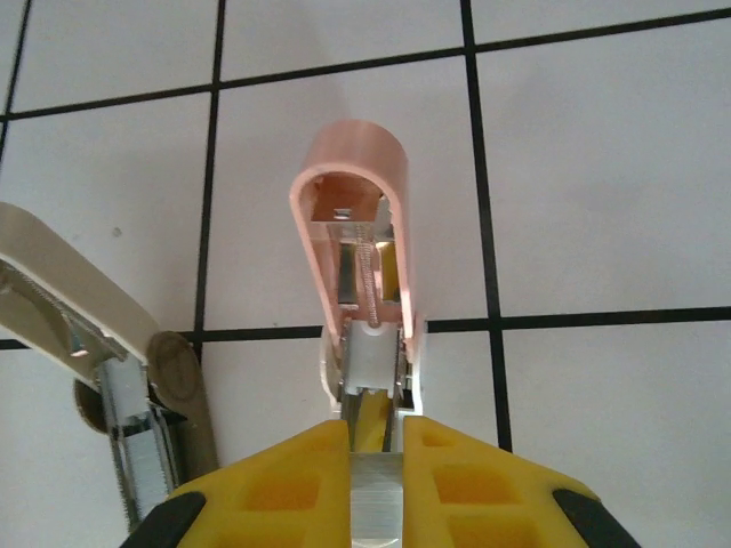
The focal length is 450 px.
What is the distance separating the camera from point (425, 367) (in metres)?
0.140

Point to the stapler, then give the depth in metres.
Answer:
(360, 287), 0.110 metres

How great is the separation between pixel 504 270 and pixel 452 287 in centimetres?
1.7

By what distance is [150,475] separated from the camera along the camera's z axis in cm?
12.9

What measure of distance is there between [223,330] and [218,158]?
6.6 cm

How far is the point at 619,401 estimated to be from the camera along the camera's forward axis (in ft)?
0.422

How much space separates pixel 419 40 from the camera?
6.62 inches

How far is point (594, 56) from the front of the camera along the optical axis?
0.506 feet

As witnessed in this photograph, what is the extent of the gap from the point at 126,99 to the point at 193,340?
4.30 inches

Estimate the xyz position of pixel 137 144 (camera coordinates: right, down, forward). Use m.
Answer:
(-0.092, -0.054, 0.181)

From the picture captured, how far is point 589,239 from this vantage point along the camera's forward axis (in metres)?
0.140

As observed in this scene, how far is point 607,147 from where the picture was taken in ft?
0.480

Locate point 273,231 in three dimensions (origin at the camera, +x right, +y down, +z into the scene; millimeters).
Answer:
(-33, -17, 161)

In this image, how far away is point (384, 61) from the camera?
169 millimetres

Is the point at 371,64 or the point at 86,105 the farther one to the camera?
the point at 86,105

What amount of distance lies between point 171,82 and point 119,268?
80mm

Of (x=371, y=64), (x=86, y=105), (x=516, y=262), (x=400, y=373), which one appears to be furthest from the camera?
(x=86, y=105)

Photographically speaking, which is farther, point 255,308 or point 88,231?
point 88,231
